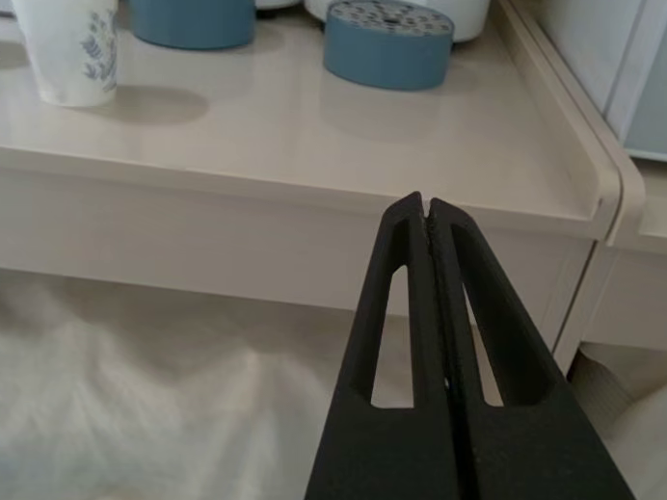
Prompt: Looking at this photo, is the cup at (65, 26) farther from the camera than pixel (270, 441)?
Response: nope

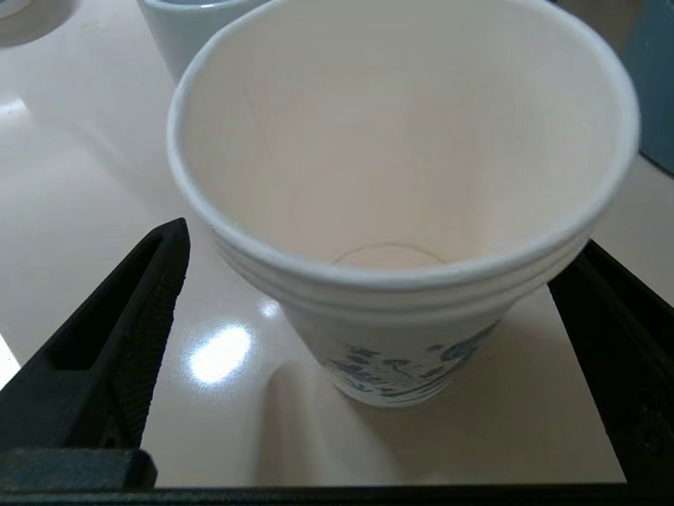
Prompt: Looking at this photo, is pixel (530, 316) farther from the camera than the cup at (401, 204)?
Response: yep

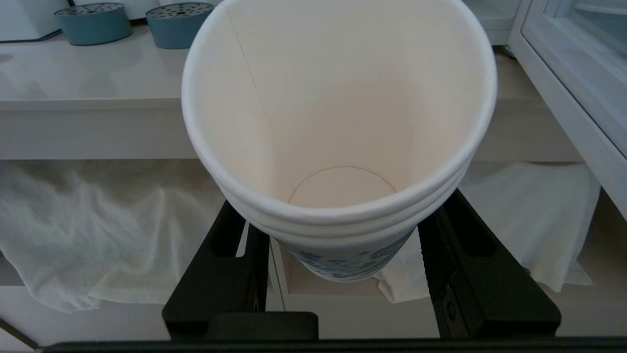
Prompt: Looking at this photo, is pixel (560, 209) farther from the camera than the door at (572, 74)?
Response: yep

